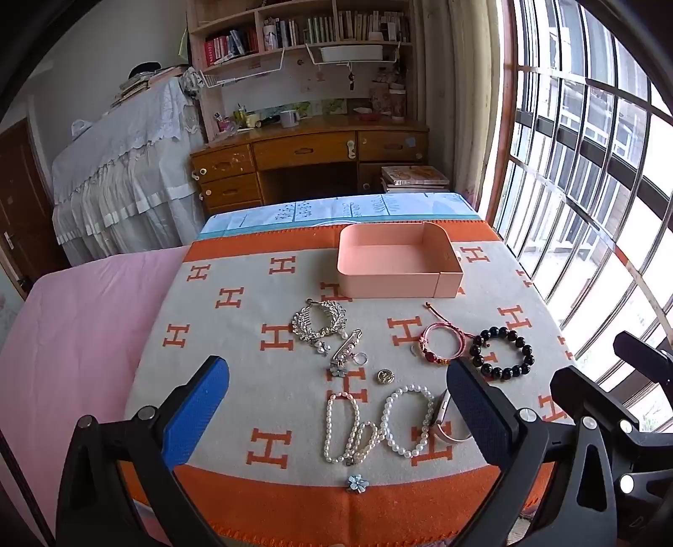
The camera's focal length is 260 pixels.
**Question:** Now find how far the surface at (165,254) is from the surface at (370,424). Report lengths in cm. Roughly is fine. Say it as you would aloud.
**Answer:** eighty-three centimetres

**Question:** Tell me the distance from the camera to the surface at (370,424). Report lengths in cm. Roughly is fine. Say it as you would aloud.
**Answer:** twenty-four centimetres

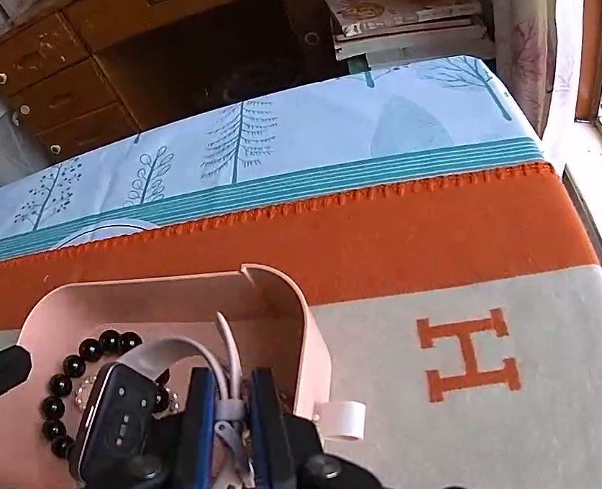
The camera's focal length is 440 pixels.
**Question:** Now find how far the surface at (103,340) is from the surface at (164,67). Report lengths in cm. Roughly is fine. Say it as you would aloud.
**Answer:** one hundred seventeen centimetres

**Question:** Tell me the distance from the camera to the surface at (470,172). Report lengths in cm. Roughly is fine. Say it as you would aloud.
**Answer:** twenty-six centimetres

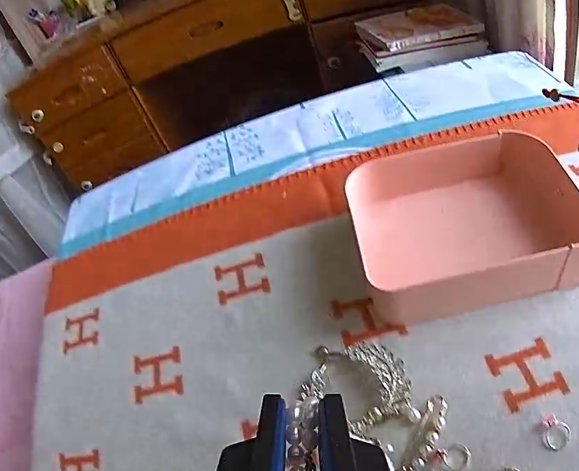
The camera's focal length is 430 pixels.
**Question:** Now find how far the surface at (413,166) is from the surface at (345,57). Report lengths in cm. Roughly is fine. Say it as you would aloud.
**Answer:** eighty-six centimetres

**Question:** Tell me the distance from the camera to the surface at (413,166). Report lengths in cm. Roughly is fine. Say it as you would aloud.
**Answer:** thirty-five centimetres

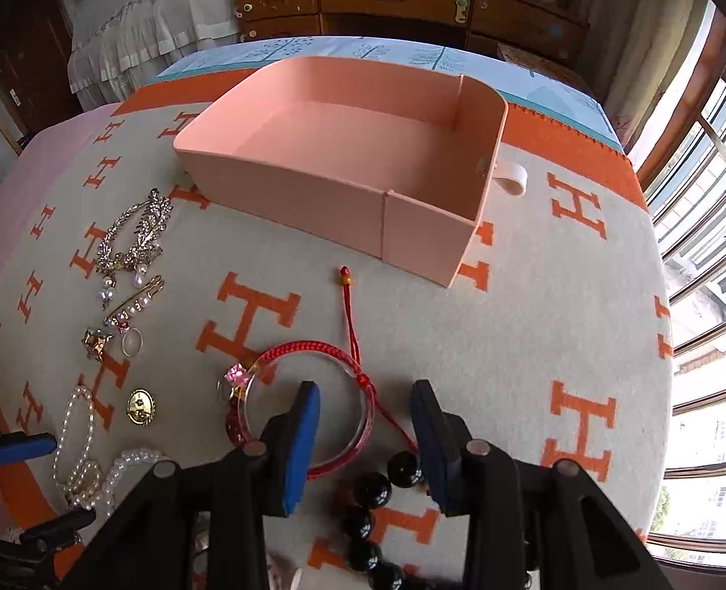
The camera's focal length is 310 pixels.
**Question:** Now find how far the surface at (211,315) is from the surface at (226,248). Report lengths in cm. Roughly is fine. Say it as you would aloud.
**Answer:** four centimetres

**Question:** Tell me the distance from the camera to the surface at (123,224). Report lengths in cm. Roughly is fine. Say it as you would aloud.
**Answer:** eighteen centimetres

